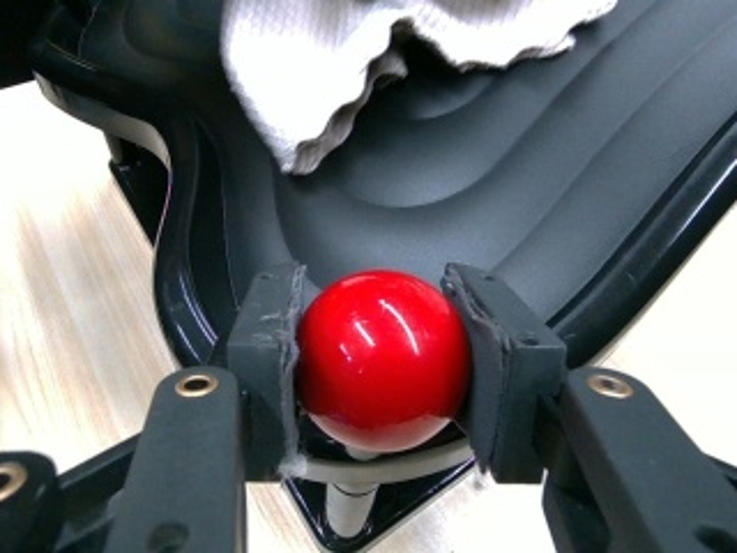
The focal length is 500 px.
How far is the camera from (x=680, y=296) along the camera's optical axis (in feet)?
0.937

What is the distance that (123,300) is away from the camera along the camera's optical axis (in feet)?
0.826

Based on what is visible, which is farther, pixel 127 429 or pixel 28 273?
pixel 28 273

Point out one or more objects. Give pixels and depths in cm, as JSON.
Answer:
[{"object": "red ball", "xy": [383, 355], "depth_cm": 8.1}]

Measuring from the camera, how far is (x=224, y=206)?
0.156m

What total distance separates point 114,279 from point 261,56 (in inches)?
6.28

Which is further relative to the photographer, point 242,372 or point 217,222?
point 217,222

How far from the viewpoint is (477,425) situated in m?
0.083

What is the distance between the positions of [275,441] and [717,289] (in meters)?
0.299

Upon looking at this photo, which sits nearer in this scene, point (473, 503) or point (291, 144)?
point (291, 144)

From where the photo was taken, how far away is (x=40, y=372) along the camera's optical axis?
0.223 metres

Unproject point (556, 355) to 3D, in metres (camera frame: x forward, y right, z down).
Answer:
(0.074, 0.027, 0.011)

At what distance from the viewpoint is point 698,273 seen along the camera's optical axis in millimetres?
297

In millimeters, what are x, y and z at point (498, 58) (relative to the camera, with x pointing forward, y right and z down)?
(171, 43, -73)

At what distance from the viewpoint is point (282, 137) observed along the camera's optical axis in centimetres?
16.2

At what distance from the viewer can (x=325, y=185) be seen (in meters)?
0.167

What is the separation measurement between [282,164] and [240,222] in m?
0.025

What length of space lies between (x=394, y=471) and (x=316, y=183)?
10.0cm
